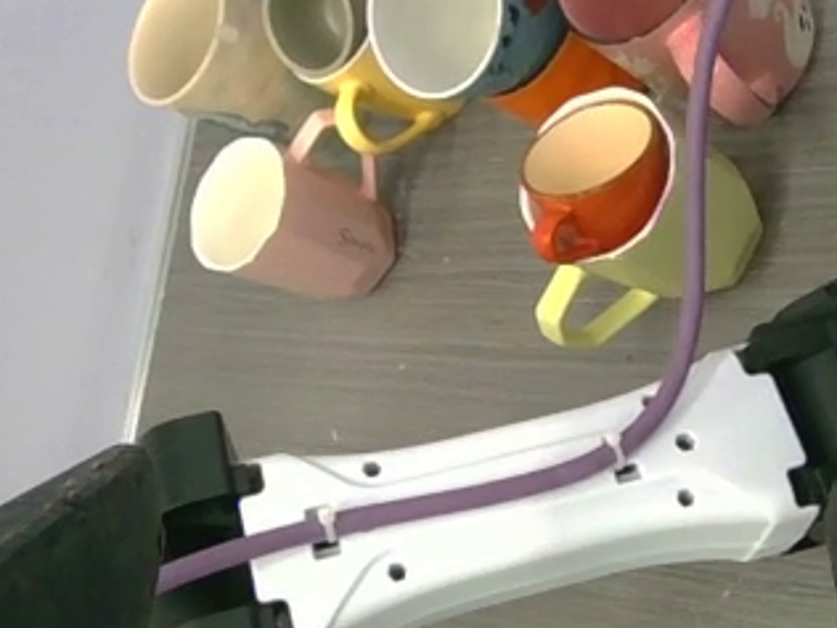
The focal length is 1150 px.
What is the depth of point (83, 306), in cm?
93.7
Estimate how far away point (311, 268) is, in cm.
69.2
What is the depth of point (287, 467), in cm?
35.6
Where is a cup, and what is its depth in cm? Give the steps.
Position in the image: (290, 223)
Opposite edges: (193, 252), (374, 192)
Size in pixels = √((374 - 193)² + (252 - 192)²) = 191 px
Physical size ≈ 11.5 cm
Distance = focal length × physical size / size in pixels = 1150 × 11.5 / 191 = 69.2 cm
